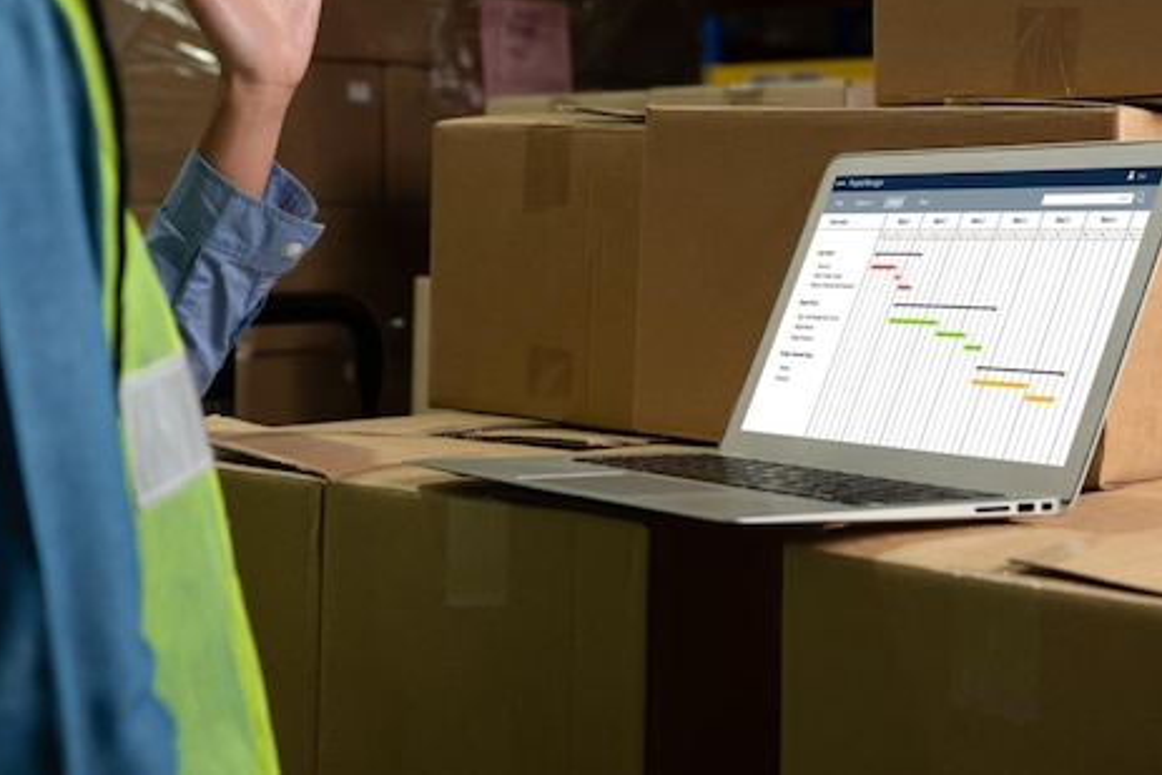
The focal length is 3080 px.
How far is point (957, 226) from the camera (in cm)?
185.5
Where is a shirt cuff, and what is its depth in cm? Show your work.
Pixel: (244, 216)
Endpoints: (169, 194), (317, 242)
Size in pixels = √((317 - 169)² + (242 - 194)²) = 156 px
True size ≈ 9.0 cm
Depth = focal length · true size / size in pixels = 3080 · 9.0 / 156 = 177.7 cm
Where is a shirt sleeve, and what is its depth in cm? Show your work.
Pixel: (224, 254)
Endpoints: (194, 379), (274, 166)
Size in pixels = √((274 - 194)² + (379 - 166)²) = 228 px
True size ≈ 13.2 cm
Depth = focal length · true size / size in pixels = 3080 · 13.2 / 228 = 178.3 cm
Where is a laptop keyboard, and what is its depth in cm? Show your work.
Pixel: (786, 477)
Endpoints: (586, 457), (992, 497)
Size in pixels = √((992 - 586)² + (497 - 457)²) = 408 px
True size ≈ 23.6 cm
Depth = focal length · true size / size in pixels = 3080 · 23.6 / 408 = 178.2 cm
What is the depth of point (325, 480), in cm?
187.7
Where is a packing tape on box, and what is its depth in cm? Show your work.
Pixel: (475, 553)
Endpoints: (475, 500), (478, 605)
Size in pixels = √((478 - 475)² + (605 - 500)²) = 105 px
True size ≈ 6.1 cm
Depth = focal length · true size / size in pixels = 3080 · 6.1 / 105 = 178.9 cm
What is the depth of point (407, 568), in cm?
181.7
